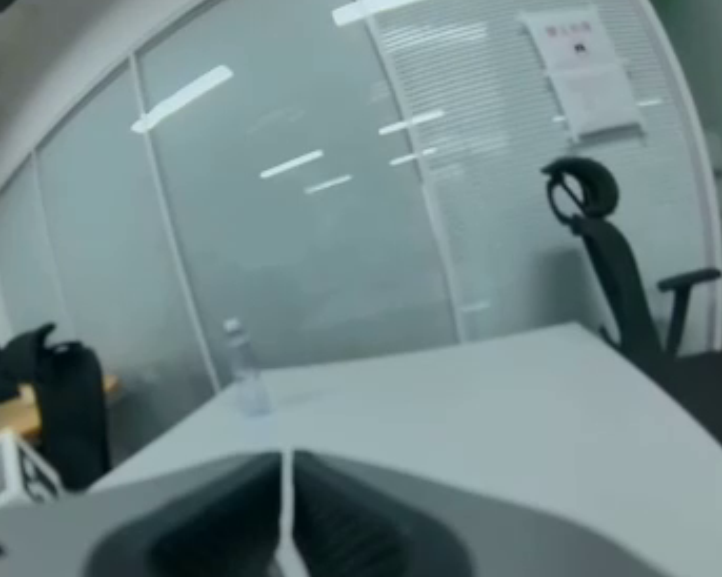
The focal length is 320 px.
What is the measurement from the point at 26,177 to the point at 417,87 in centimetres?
253.6

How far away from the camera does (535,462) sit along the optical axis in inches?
14.60

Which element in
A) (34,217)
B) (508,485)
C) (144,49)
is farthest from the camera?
(34,217)

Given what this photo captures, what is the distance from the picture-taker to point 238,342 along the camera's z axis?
0.657 metres

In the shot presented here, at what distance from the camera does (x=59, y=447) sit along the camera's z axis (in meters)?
0.597

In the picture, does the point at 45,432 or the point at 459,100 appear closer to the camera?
the point at 45,432

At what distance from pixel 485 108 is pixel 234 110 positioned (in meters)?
0.942

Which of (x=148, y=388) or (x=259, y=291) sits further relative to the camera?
(x=148, y=388)

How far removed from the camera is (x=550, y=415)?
456 mm

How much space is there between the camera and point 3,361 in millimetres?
537

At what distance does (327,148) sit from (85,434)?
1198mm

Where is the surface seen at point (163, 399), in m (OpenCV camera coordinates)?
(-1.055, 0.609, 1.427)

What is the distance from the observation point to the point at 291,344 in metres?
1.248

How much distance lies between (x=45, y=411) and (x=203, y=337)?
2.438 feet

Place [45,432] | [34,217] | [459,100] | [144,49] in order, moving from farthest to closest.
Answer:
1. [34,217]
2. [144,49]
3. [459,100]
4. [45,432]

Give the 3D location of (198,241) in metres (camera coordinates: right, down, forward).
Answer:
(-0.696, -0.216, 1.244)

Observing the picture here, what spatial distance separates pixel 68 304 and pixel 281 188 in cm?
164.1

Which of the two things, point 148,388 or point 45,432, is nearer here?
point 45,432

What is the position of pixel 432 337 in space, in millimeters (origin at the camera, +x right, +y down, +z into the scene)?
(262, 177, 1155)

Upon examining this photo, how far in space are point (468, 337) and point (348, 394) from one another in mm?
596

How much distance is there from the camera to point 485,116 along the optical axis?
1.012 metres

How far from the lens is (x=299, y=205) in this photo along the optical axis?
1.155m

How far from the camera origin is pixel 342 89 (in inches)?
41.83
